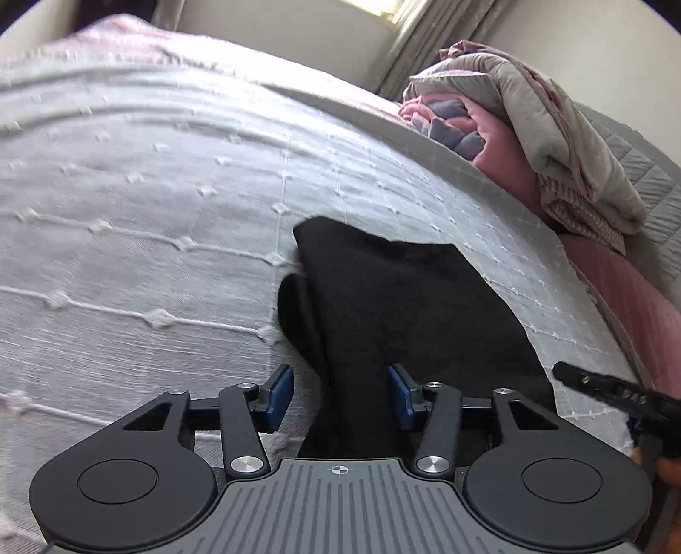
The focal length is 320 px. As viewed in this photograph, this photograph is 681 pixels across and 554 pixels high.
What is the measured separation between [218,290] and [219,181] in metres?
0.134

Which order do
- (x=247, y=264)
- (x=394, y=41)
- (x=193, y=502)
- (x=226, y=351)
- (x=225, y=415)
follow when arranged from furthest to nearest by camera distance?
1. (x=394, y=41)
2. (x=247, y=264)
3. (x=226, y=351)
4. (x=225, y=415)
5. (x=193, y=502)

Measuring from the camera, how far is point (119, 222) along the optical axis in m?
0.188

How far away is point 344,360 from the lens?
0.534ft

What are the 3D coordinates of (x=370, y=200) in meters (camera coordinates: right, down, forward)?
(0.035, -0.114, 0.378)

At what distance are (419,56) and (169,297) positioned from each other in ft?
7.461

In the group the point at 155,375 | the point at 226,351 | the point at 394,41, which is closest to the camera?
the point at 155,375

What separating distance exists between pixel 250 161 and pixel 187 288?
0.648 ft

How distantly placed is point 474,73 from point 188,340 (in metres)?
0.895

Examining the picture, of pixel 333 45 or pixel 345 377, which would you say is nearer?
pixel 345 377

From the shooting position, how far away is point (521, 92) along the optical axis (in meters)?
0.579

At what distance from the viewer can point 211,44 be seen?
74.2cm

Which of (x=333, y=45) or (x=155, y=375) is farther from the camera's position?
(x=333, y=45)

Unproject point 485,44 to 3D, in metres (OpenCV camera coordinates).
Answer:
(1.046, -1.828, 1.611)

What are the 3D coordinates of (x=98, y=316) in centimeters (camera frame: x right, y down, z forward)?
(-13.8, 1.3, 14.0)

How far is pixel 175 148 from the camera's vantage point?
27.7 cm

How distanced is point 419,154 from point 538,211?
1.336 ft

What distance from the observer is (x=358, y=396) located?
151mm

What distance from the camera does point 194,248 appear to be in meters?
0.206

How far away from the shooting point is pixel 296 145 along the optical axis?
1.320 ft

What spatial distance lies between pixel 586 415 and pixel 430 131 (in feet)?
2.442

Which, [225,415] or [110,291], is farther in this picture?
[110,291]

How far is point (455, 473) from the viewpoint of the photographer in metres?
0.057
